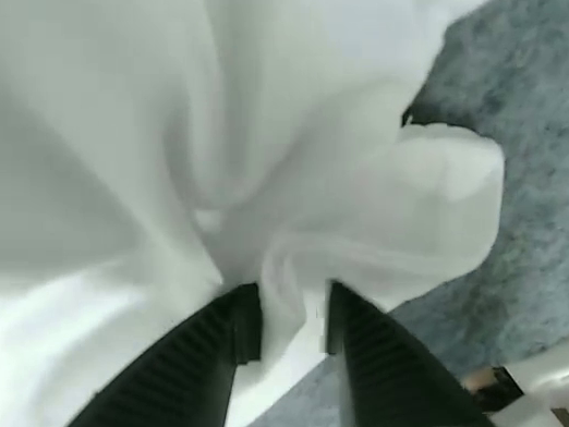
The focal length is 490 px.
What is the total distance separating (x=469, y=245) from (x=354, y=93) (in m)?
0.07

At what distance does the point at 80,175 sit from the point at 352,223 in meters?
0.08

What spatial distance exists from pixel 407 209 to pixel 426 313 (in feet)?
0.12

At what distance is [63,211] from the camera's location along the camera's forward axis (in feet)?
0.43

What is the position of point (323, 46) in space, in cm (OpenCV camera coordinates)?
(1.0, -4.3, 12.6)

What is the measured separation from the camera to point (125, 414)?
0.365 ft

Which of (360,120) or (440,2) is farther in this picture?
(360,120)

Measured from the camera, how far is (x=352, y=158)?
147 mm

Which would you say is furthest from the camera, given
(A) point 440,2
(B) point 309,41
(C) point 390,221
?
(C) point 390,221

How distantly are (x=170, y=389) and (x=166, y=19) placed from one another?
8.8cm

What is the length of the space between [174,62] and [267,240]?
62 mm

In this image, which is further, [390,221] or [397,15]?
[390,221]

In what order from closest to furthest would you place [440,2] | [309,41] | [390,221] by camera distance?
[440,2], [309,41], [390,221]

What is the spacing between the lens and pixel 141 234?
142 millimetres

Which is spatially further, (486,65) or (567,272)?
(567,272)

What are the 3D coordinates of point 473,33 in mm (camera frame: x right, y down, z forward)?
(41, -39, 106)

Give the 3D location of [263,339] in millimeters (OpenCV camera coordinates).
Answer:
(-7, 42, 165)

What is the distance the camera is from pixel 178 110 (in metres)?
0.12

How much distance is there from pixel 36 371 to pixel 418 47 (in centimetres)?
14.7

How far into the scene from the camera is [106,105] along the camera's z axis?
0.12 meters

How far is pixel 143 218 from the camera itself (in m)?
0.14

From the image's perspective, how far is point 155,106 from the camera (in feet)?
0.40

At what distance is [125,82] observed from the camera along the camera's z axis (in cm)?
11.8
